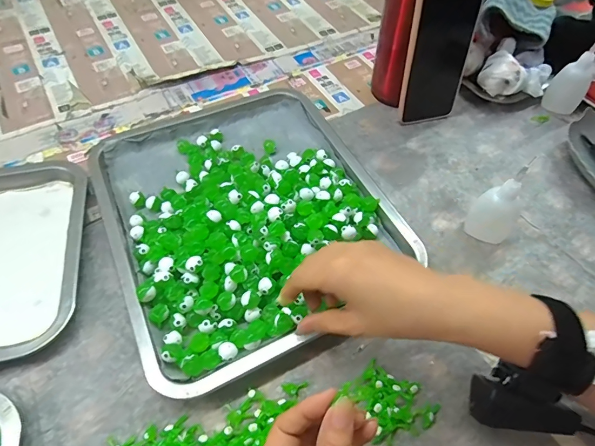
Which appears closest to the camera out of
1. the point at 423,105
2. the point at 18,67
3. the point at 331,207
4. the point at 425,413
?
the point at 425,413

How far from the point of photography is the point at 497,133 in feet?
1.602

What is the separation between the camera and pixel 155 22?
63.0cm

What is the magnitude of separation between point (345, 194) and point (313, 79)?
0.231 meters

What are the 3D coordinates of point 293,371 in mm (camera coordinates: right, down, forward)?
(-2, 123, 326)

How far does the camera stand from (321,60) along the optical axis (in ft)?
1.909

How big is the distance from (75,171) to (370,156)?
1.065 feet

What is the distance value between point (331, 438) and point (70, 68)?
575 millimetres

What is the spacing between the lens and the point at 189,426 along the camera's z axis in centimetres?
30.6

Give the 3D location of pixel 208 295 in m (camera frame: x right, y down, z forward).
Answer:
(-0.075, 0.062, 0.343)

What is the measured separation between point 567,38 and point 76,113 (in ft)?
2.097

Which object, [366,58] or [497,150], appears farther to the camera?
[366,58]

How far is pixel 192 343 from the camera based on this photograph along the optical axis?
0.332 meters

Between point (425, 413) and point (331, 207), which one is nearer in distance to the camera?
point (425, 413)

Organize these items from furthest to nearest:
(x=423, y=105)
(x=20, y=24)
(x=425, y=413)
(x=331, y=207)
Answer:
(x=20, y=24) → (x=423, y=105) → (x=331, y=207) → (x=425, y=413)

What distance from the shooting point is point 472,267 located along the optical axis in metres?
0.381

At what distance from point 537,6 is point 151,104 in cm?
53.1

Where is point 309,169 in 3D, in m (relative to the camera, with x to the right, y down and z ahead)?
(0.014, -0.058, 0.422)

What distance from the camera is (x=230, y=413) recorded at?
0.308m

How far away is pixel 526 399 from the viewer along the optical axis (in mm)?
264

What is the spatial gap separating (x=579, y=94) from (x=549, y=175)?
14.8cm

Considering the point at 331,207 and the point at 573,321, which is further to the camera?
the point at 331,207

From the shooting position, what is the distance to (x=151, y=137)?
0.468m
